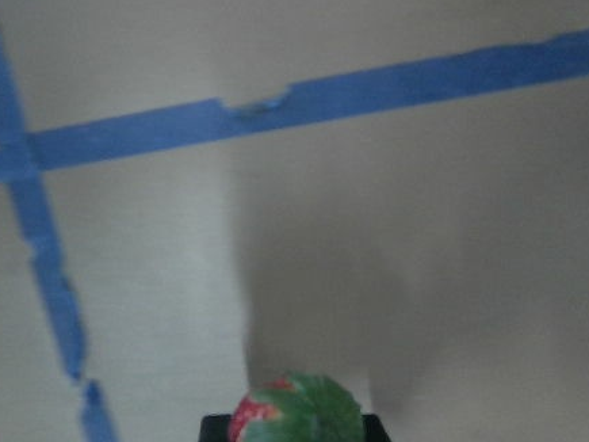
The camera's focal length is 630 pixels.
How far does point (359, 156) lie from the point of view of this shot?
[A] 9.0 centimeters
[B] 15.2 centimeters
B
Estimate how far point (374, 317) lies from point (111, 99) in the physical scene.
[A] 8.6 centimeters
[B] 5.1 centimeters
A
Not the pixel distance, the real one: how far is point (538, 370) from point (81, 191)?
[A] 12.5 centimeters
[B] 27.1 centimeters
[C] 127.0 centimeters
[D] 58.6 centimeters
A
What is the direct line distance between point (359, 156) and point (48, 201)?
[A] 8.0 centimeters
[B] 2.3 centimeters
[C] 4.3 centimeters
A
